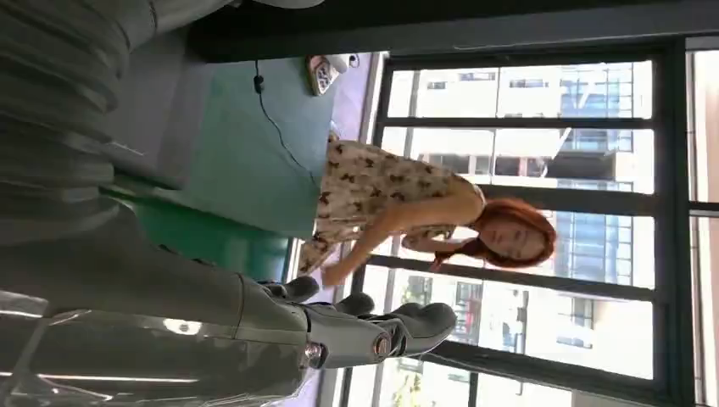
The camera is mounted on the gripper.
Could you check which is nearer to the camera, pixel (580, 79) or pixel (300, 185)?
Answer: pixel (300, 185)
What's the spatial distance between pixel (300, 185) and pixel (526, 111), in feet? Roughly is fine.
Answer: 7 ft
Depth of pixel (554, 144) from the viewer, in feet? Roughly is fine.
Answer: 8 ft
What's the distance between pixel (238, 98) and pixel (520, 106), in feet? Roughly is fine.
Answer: 8 ft
